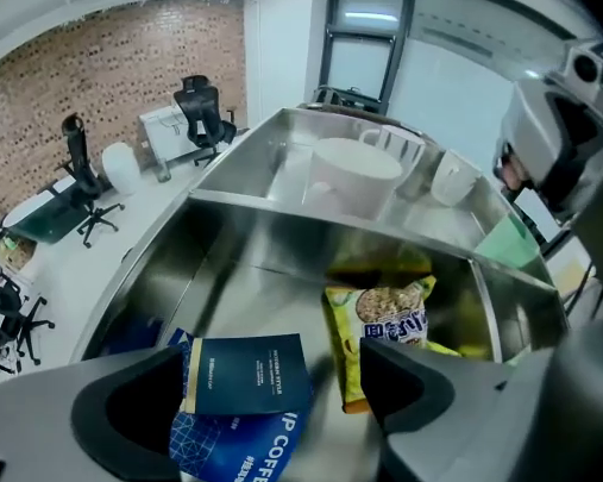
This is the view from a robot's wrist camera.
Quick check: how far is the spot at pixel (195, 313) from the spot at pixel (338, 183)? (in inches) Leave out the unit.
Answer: 6.4
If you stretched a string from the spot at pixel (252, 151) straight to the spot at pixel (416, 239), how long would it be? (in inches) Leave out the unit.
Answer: 8.6
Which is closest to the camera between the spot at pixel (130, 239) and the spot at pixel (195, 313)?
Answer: spot at pixel (195, 313)
